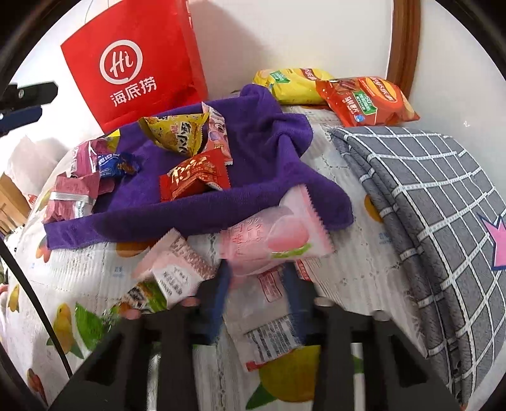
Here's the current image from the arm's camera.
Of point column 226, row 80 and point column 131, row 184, point column 226, row 80 is higher.
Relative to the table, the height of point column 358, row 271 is 0.0 centimetres.
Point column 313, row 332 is 5.5 centimetres above the table.
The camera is 13.5 centimetres above the table.
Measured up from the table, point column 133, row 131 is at 2.5 centimetres.
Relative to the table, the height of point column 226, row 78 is 3.5 centimetres.
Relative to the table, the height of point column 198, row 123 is 3.2 centimetres.
